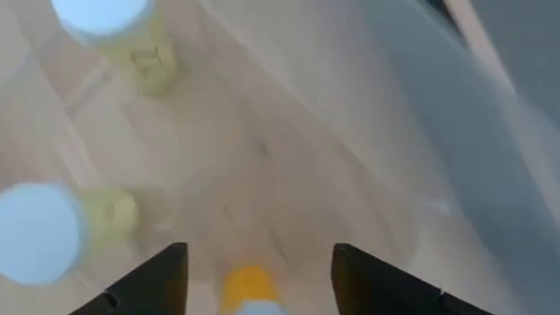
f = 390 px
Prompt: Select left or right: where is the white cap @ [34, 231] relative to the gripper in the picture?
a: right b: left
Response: b

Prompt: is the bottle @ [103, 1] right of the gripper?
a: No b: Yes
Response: a

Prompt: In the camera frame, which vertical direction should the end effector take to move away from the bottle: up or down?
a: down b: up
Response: a

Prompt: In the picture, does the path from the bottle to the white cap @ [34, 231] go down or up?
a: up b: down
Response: b

